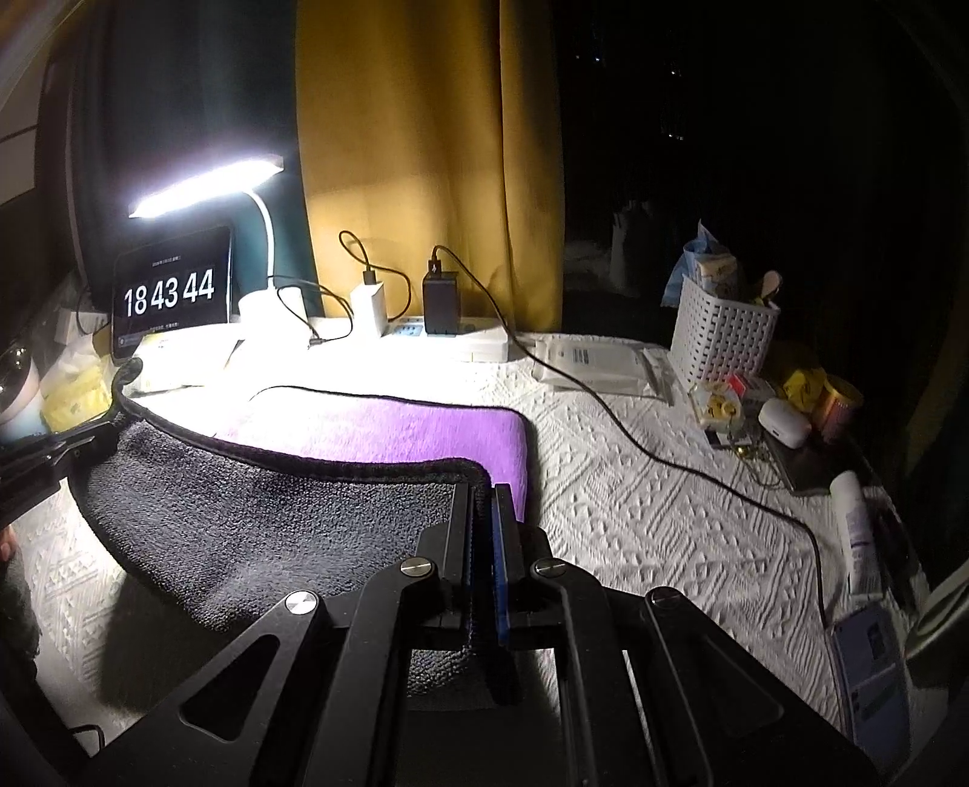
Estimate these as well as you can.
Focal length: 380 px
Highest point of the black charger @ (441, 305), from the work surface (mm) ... 100
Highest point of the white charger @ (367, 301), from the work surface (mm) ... 82
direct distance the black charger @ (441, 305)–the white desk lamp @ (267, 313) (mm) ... 229
